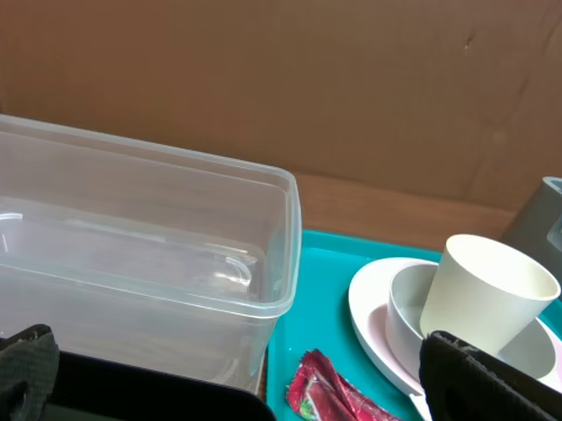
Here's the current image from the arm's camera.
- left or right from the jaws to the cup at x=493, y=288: Right
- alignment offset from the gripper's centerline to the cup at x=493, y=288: Right by 17.3 cm, down by 8.8 cm
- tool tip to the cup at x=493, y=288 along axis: 13.8 cm
